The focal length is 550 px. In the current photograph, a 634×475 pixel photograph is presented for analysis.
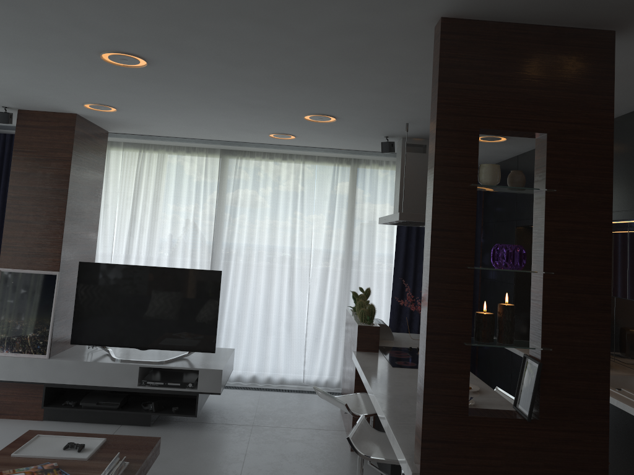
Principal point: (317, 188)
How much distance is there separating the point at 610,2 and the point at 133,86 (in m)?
2.84

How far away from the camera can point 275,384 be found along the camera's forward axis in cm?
595

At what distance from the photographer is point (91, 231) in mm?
5201

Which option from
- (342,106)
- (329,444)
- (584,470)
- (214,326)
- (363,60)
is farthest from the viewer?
(214,326)

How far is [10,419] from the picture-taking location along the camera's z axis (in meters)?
4.44

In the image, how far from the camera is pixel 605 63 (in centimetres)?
224

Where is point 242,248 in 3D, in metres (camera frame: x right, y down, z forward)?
(-0.84, 0.67, 6.13)

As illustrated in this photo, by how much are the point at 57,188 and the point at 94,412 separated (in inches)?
73.6

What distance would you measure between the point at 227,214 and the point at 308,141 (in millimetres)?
1470

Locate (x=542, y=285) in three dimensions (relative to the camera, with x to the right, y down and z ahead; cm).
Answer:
(89, 38, 215)

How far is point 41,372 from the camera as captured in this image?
4.42 meters

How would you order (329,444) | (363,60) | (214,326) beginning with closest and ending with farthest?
1. (363,60)
2. (329,444)
3. (214,326)

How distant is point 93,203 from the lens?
5.21 m

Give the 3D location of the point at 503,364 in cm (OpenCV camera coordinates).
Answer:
(178, 169, 524)

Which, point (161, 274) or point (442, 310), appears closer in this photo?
point (442, 310)

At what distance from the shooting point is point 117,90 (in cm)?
380

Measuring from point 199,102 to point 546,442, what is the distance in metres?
3.04

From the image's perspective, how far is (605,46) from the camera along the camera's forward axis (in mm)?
2247

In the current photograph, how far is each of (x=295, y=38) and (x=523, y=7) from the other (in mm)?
1020

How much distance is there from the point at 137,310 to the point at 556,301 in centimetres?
361

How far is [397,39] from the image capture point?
252 cm

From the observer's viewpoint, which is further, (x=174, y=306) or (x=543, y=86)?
(x=174, y=306)

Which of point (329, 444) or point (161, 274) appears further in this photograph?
point (161, 274)
